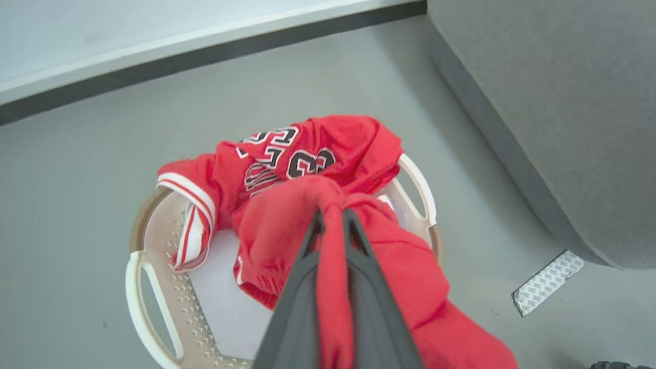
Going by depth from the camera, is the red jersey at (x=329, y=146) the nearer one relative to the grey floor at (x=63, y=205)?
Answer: Yes
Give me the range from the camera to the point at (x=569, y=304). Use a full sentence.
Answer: From the viewpoint of this photo, the point at (x=569, y=304) is 0.443 m away.
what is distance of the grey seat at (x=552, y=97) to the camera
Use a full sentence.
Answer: The distance from the camera to the grey seat at (x=552, y=97) is 0.346 m.
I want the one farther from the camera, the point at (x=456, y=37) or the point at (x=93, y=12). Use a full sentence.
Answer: Checking the point at (x=456, y=37) against the point at (x=93, y=12), the farther from the camera turns out to be the point at (x=456, y=37).
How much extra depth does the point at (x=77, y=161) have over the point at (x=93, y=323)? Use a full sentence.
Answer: The camera's distance to the point at (x=77, y=161) is greater than its distance to the point at (x=93, y=323) by 0.071 m.
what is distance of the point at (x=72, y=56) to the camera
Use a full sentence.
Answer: Looking through the camera, the point at (x=72, y=56) is about 0.388 m away.
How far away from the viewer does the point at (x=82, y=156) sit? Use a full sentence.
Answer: The camera depth at the point at (x=82, y=156) is 0.417 m.
